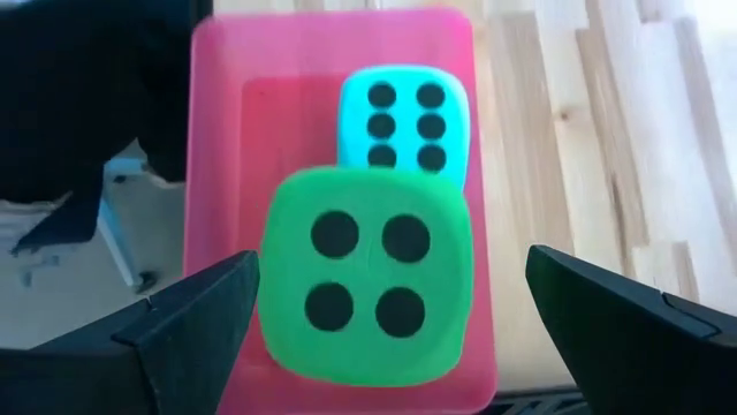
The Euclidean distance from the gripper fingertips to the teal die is 13.3 cm.
